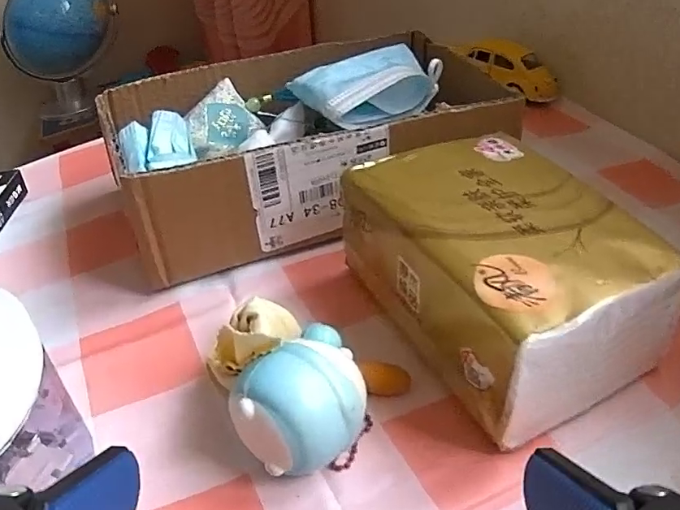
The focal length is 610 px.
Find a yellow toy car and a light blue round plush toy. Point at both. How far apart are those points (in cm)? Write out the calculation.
Yellow toy car: at (503, 59), depth ≈ 46.1 cm
Light blue round plush toy: at (296, 400), depth ≈ 19.5 cm
Difference in the image plane ≈ 28.5 cm
Depth difference = 46.1 - 19.5 = 26.6 cm
Total distance = √(difference in the image plane² + depth difference²) = √(28.5² + 26.6²) = 39.0 cm
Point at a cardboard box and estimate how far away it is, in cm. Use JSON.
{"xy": [192, 217], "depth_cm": 28.3}
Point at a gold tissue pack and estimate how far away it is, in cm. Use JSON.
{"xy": [526, 287], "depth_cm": 20.1}
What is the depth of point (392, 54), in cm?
35.8
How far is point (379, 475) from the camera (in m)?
0.219
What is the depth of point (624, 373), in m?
0.228
